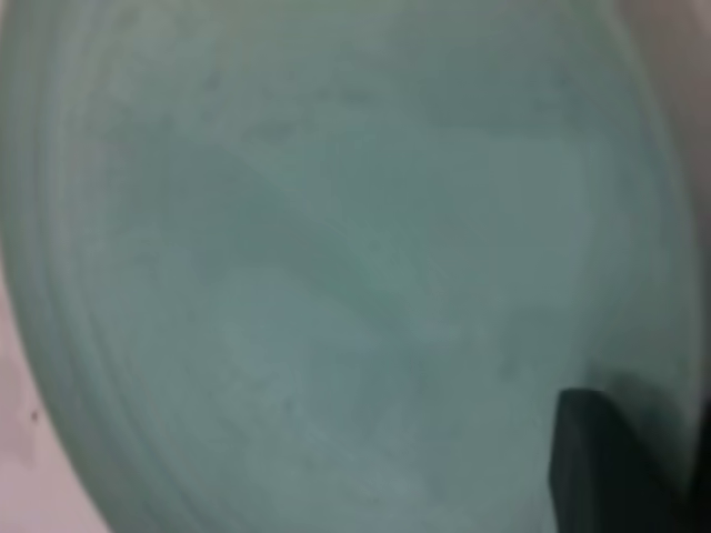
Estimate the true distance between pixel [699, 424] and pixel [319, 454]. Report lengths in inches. approx. 3.6 in
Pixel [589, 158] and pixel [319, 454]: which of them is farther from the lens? pixel [319, 454]
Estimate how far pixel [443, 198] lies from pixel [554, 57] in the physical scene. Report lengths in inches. approx. 1.3 in
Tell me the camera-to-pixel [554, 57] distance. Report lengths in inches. approx. 4.6 in
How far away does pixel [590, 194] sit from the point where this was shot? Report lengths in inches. approx. 4.7 in
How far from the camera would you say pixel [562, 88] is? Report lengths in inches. approx. 4.6 in
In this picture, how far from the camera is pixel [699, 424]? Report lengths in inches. approx. 4.3 in
